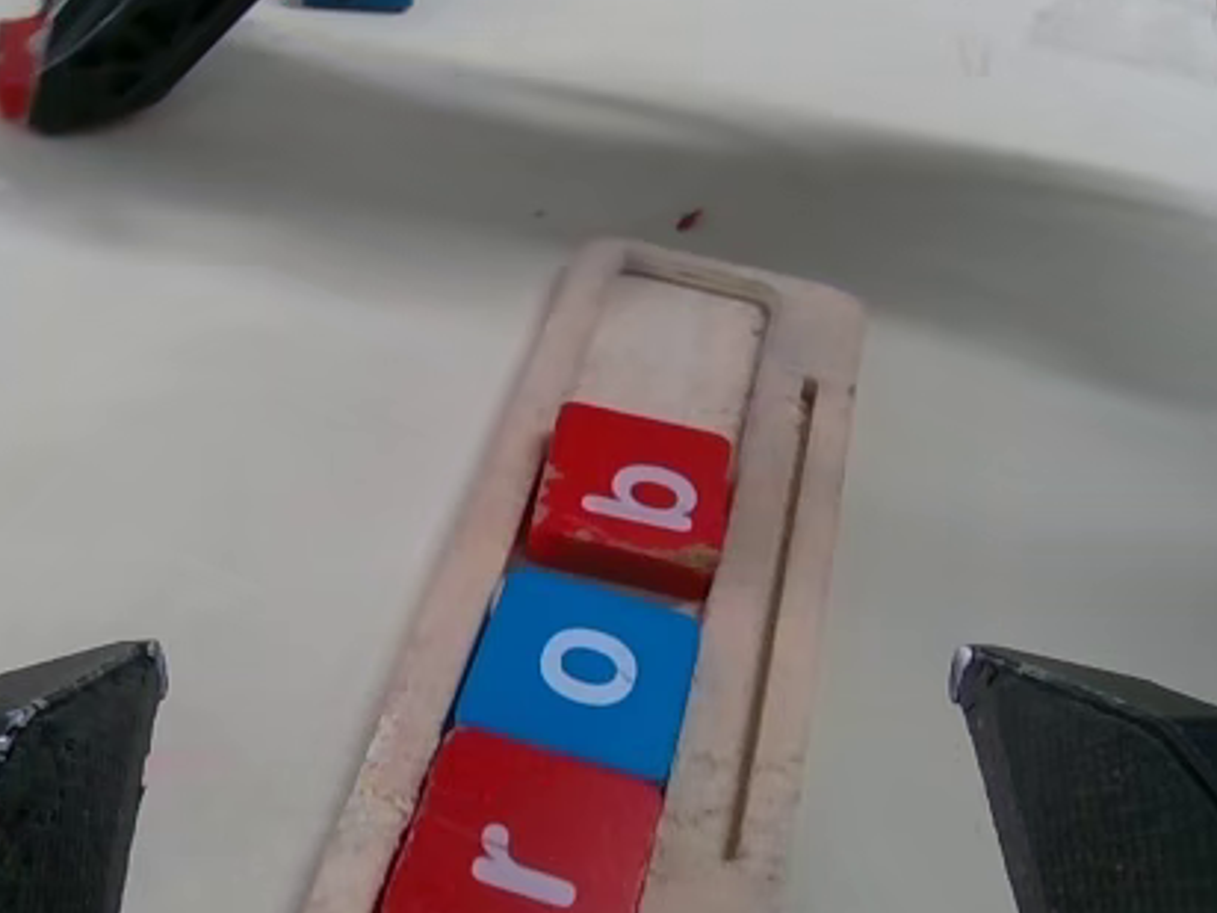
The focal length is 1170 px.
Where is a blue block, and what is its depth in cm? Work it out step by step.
Location: (583, 663)
Opposite edges: (481, 641), (685, 700)
Size in the image = √((685 − 481)² + (700 − 641)²) = 212 px
Actual size ≈ 2.9 cm
Depth = focal length × actual size ÷ size in the image = 1170 × 2.9 ÷ 212 = 16.0 cm
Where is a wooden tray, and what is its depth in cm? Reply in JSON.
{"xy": [663, 332], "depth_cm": 22.1}
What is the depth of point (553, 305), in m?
0.222
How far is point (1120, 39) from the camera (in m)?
0.314
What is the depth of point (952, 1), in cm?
32.2
